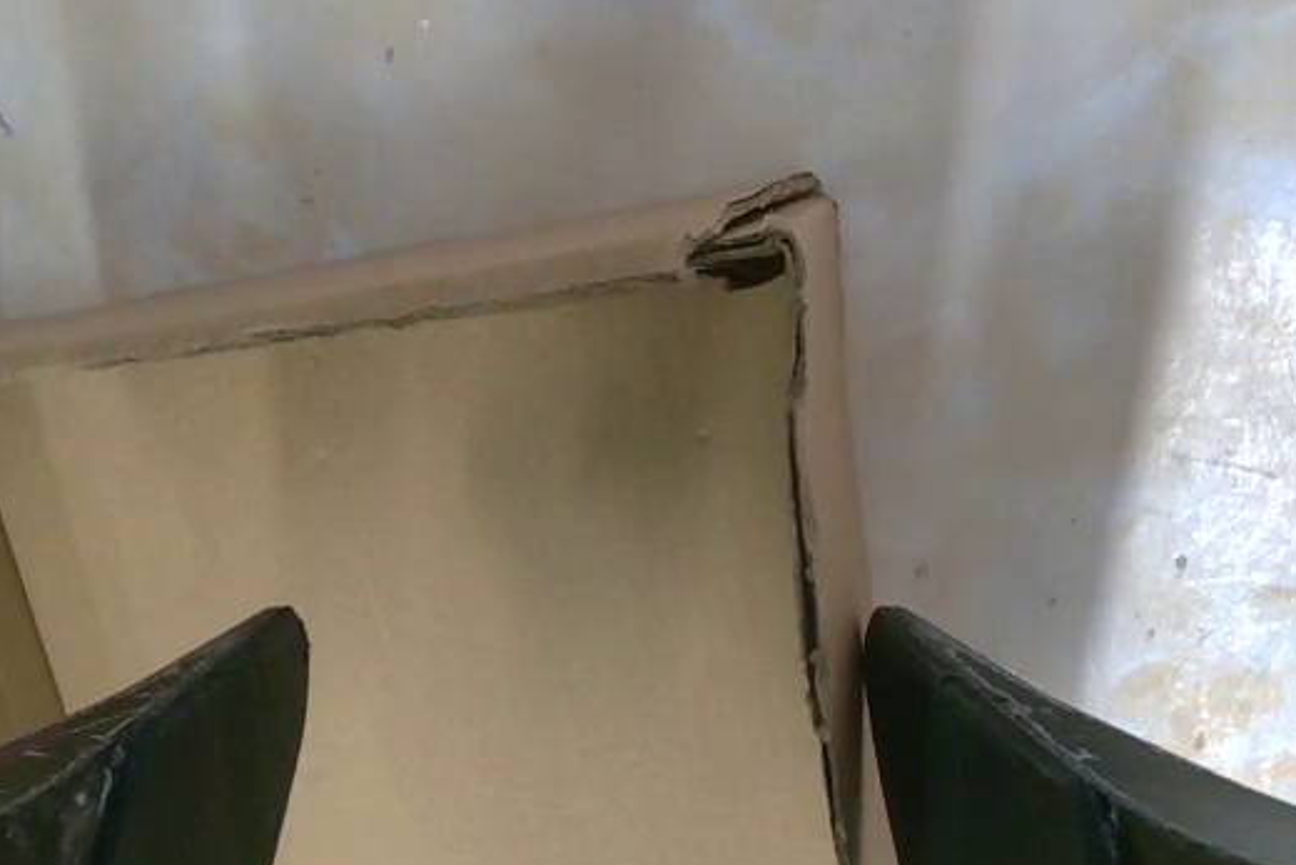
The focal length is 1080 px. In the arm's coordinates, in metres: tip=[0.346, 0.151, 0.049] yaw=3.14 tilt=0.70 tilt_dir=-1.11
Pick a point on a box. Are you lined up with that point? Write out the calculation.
Box: at (484, 447)
Where the gripper would land if lowered vertically: (655, 566)
Offset right in the image: about -0.030 m
Offset up in the image: about 0.018 m
Image right, in the arm's axes = (cos(yaw), sin(yaw)) = (cos(3.14), sin(3.14)) = (-1.000, 0.002)
Image up, in the arm's axes = (-sin(yaw), cos(yaw)) = (-0.002, -1.000)
Move = offset right * image right + offset up * image up = -0.030 * (-1.000, 0.002) + 0.018 * (-0.002, -1.000) = (0.030, -0.018) m
Goal = tip + move = (0.346, 0.151) + (0.030, -0.018) = (0.376, 0.133) m
Distance to move = sqrt(0.030^2 + (-0.018)^2) = 0.035 m
Lined up (within 0.02 m)? 0.035 >= 0.02, so no
